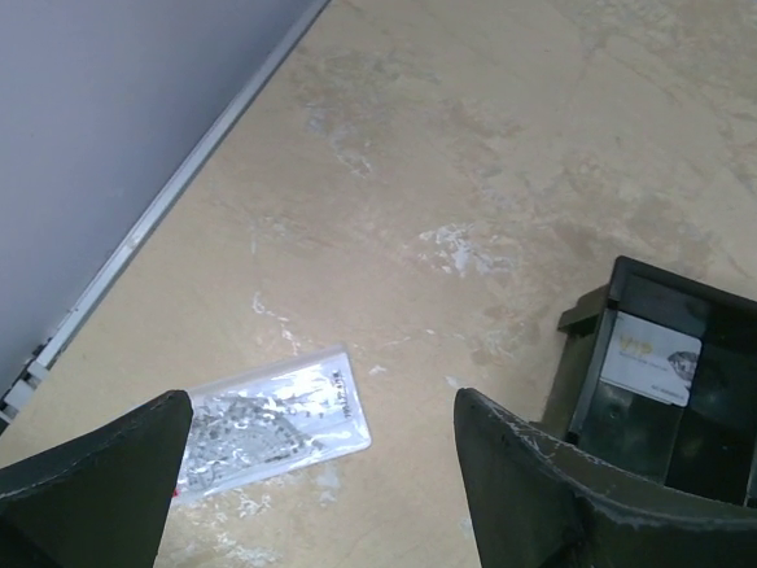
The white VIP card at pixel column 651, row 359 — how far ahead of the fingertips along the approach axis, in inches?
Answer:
The forward offset of the white VIP card at pixel column 651, row 359 from the gripper's fingertips along the gripper's axis is 5.9 inches.
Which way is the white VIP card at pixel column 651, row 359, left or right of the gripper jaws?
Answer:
Horizontally, the white VIP card at pixel column 651, row 359 is offset from the gripper to the right.
